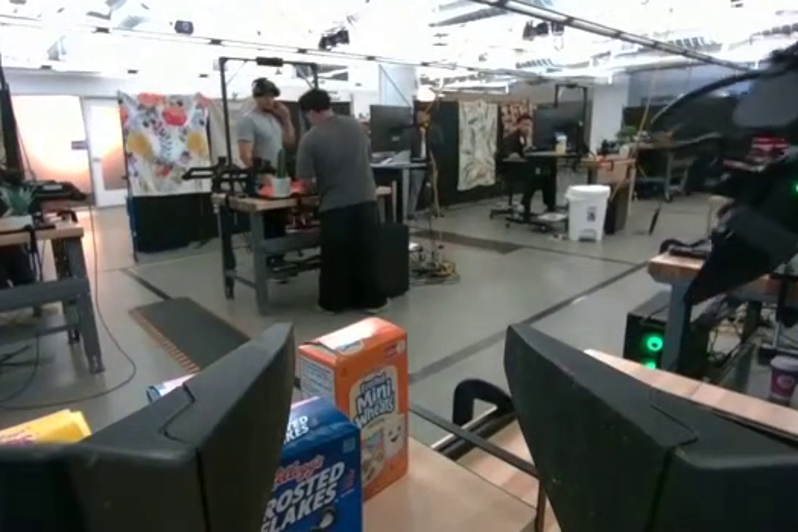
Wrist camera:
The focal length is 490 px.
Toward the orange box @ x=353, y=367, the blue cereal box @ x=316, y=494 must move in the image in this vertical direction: up.
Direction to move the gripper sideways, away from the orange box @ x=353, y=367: right.
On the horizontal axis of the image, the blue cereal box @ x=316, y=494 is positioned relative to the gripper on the left.
